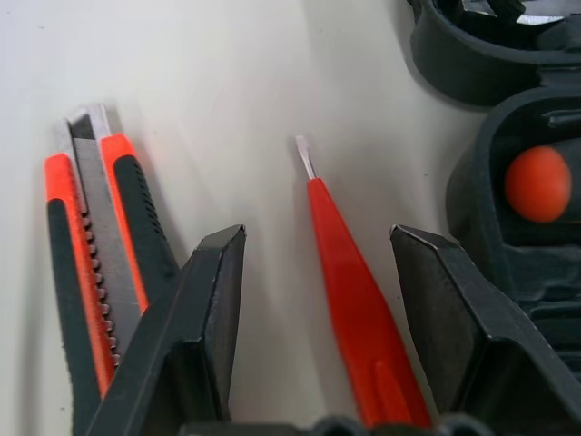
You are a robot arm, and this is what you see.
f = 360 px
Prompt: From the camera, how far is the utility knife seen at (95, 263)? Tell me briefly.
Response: The estimated depth of the utility knife seen at (95, 263) from the camera is 10.3 cm.

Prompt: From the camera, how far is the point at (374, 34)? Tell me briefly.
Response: The estimated depth of the point at (374, 34) from the camera is 14.4 cm.

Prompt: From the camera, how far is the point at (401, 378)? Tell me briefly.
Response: The estimated depth of the point at (401, 378) from the camera is 9.4 cm.

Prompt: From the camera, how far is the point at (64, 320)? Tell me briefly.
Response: The estimated depth of the point at (64, 320) from the camera is 9.5 cm.

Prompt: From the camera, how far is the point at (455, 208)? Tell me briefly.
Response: The estimated depth of the point at (455, 208) from the camera is 10.2 cm.

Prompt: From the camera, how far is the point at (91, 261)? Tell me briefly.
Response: The estimated depth of the point at (91, 261) from the camera is 10.3 cm.

